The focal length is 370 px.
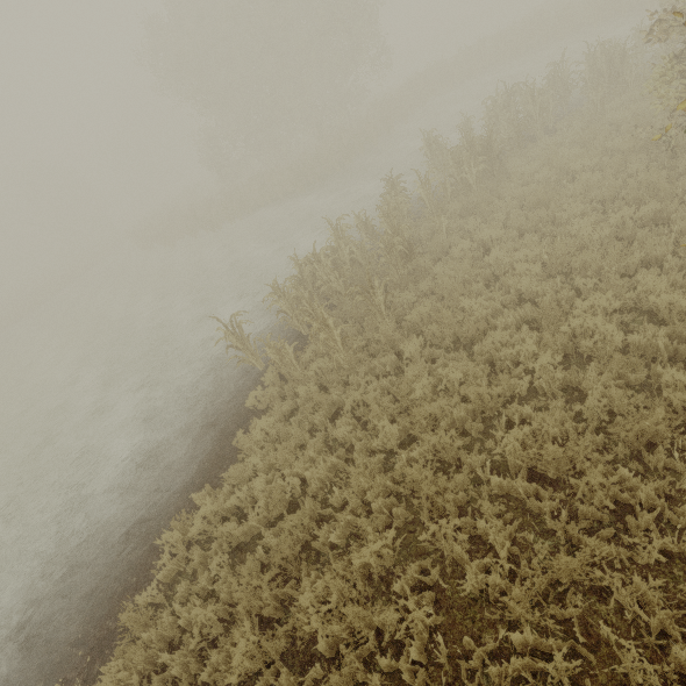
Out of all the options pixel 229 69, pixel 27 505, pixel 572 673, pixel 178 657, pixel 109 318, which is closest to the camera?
pixel 572 673

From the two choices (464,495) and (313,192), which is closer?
(464,495)

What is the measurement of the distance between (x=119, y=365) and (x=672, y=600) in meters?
17.5

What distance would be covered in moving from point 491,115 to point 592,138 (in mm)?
4351

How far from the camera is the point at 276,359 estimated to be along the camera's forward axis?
8620 millimetres

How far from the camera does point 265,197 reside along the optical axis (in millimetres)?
25784

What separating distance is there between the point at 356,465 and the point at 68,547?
7.28m

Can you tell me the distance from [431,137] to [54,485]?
17136mm

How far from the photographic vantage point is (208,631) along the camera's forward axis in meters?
5.12

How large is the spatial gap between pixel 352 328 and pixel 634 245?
587 cm

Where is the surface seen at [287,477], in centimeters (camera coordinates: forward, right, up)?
(638, -96, -232)

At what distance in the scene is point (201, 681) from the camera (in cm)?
493

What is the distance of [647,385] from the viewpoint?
5.47 m

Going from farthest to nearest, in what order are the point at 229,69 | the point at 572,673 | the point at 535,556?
the point at 229,69, the point at 535,556, the point at 572,673

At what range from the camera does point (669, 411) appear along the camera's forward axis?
495cm

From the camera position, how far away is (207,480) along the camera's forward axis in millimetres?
7825

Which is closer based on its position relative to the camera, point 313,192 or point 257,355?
point 257,355

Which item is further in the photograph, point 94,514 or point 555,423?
point 94,514
